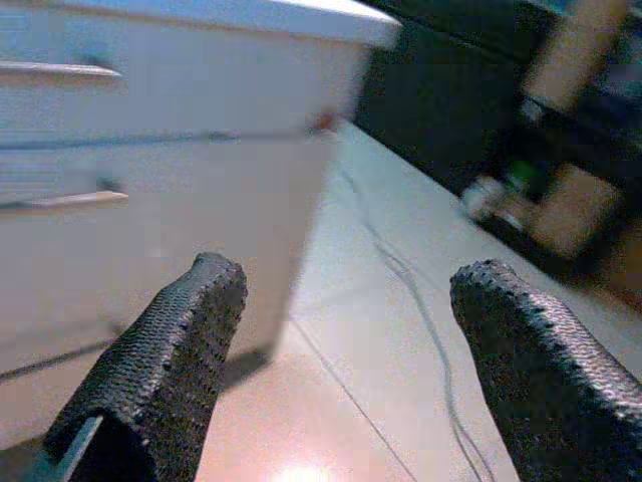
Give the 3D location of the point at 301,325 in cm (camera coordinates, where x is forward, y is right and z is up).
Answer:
(109.7, -4.8, -24.2)

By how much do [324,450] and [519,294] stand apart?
882mm

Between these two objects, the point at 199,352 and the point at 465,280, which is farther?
the point at 465,280

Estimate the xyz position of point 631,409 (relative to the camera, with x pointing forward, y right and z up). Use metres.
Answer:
(0.055, 0.043, -0.024)

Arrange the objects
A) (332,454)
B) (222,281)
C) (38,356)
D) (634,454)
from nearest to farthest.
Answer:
1. (634,454)
2. (222,281)
3. (38,356)
4. (332,454)

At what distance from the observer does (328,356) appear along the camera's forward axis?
1.034 m

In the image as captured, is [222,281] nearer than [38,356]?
Yes

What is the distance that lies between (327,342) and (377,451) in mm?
292

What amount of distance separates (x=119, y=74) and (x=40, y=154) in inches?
4.29

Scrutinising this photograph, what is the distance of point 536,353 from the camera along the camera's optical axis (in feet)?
0.228

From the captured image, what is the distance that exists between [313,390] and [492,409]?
92.3cm

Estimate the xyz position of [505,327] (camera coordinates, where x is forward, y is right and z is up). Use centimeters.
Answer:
(8.0, 3.7, -1.8)

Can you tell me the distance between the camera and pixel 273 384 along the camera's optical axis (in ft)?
3.064

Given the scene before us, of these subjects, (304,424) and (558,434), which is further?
(304,424)

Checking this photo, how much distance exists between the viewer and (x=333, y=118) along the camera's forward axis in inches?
23.52

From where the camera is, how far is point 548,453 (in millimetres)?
66

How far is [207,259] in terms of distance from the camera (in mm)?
95

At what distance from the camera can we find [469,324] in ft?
0.312

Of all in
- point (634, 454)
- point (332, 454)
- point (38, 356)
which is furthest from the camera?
point (332, 454)

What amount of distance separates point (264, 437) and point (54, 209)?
2.060ft

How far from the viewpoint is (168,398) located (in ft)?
0.201

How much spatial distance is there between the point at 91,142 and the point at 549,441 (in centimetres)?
45.9

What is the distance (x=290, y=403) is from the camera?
907 millimetres
